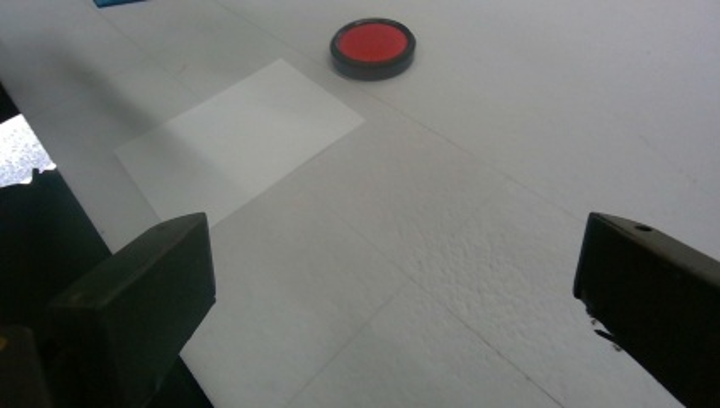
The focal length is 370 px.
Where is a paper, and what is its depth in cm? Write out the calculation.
Location: (241, 136)
Endpoints: (146, 200), (318, 85)
Size in pixels = sqrt((318 - 146)^2 + (200 - 85)^2) = 207 px
True size: about 14.7 cm
Distance = focal length * true size / size in pixels = 370 * 14.7 / 207 = 26.3 cm
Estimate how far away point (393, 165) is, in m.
0.24
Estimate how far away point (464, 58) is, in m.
0.30
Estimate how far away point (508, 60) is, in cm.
29.3
